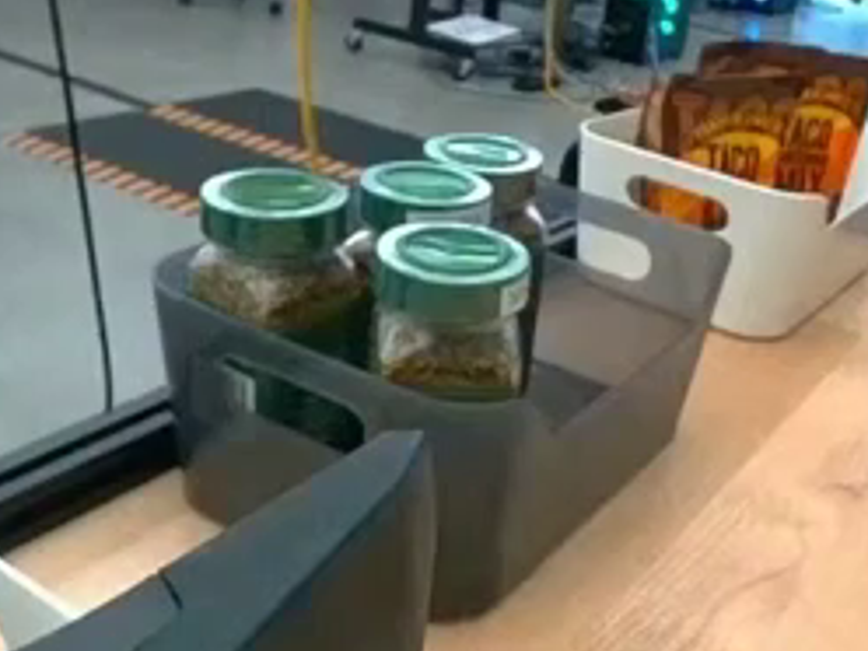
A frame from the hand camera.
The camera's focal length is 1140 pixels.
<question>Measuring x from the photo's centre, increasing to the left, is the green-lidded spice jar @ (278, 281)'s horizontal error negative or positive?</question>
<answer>positive</answer>
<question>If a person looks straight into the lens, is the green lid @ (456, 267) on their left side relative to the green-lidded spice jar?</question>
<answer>yes</answer>
